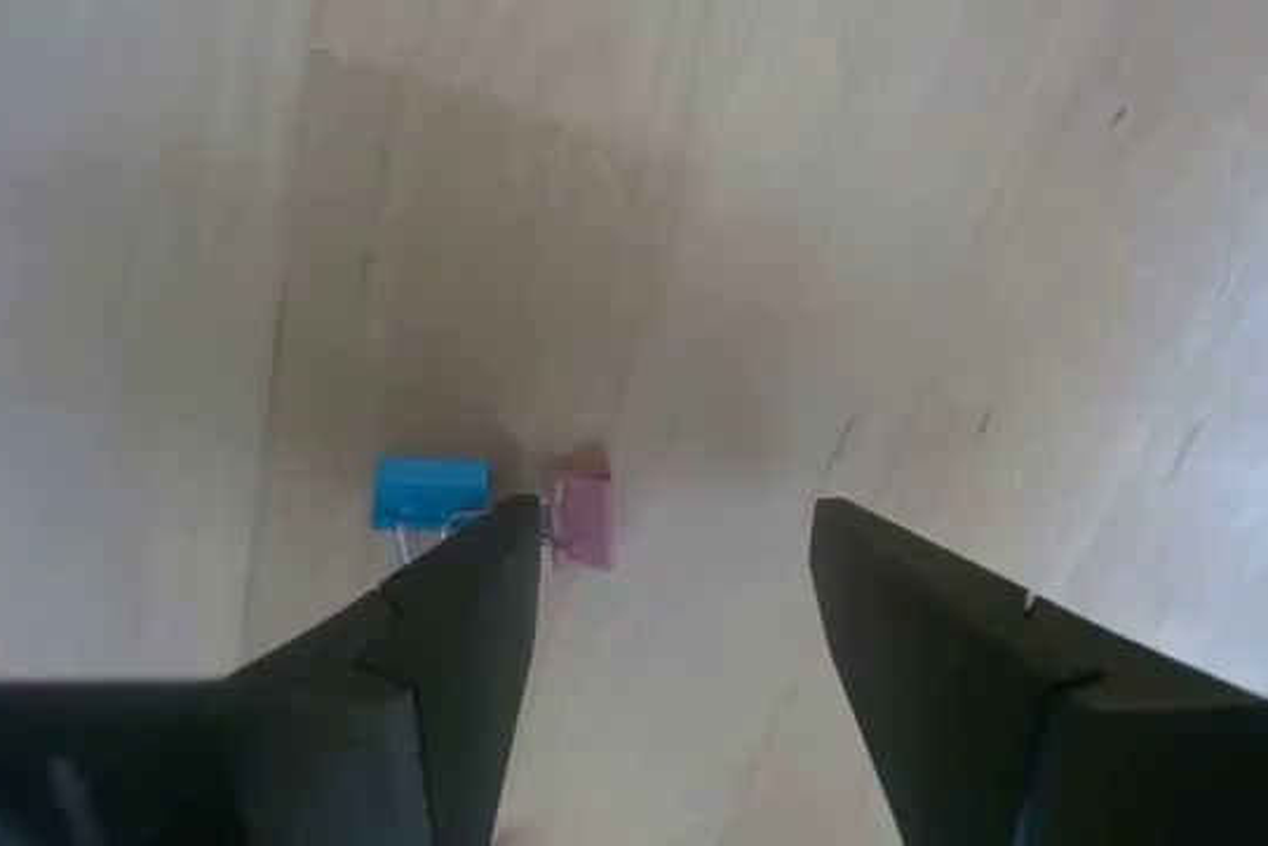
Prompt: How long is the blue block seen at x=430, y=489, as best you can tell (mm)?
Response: 15 millimetres.

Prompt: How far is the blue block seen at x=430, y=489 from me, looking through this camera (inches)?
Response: 4.0 inches.

